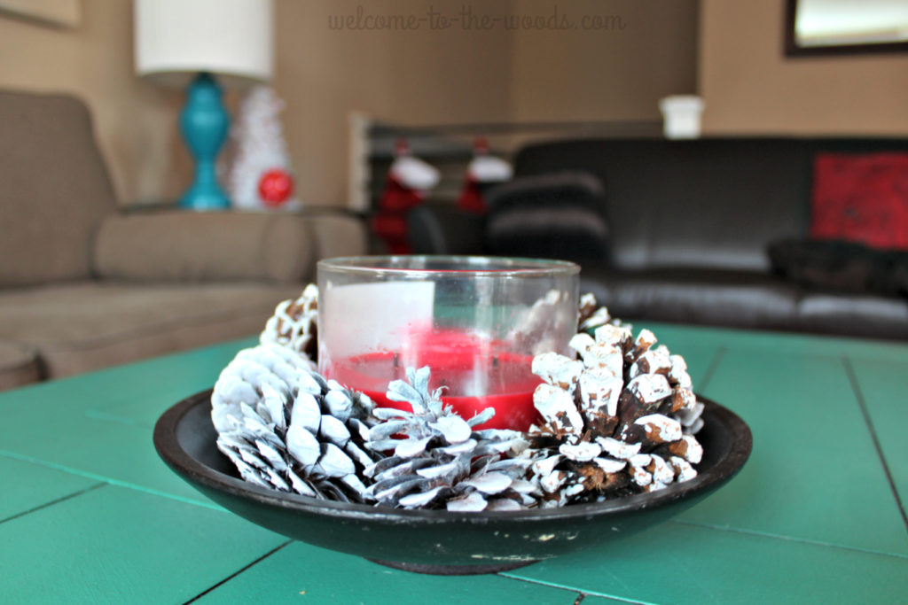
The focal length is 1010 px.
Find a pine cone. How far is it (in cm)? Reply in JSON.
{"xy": [612, 418], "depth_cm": 48.0}
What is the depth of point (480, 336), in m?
0.517
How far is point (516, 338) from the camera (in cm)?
52.9
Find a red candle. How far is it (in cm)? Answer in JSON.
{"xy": [452, 372], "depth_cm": 50.8}
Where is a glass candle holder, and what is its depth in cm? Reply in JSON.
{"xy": [447, 327], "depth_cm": 51.6}
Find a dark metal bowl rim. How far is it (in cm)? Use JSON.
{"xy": [445, 516], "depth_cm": 42.2}
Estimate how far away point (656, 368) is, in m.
0.493
